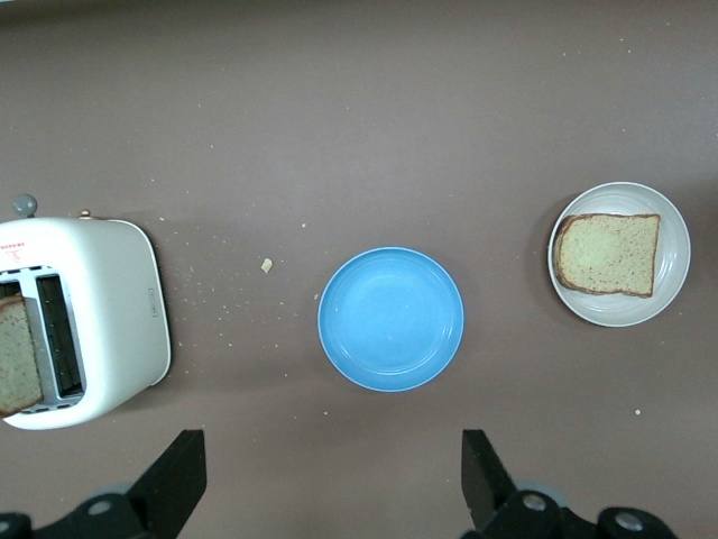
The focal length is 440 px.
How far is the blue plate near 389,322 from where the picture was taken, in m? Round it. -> Its depth is about 0.61 meters.
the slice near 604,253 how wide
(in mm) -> Maybe 140 millimeters.
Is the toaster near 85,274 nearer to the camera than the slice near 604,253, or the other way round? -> The toaster is nearer the lens.
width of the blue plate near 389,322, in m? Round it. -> 0.20 meters, roughly.
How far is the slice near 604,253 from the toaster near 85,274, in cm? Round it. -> My estimate is 64 centimeters.
